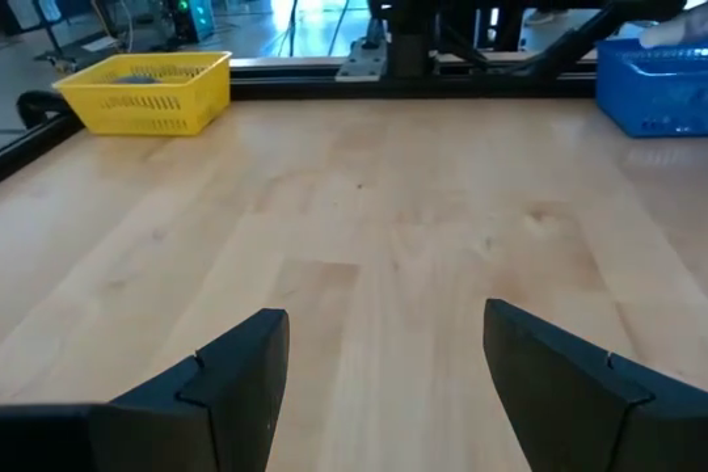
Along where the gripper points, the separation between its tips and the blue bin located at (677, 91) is 25cm.
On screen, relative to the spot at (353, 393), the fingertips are higher.
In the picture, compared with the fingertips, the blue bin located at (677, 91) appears higher.
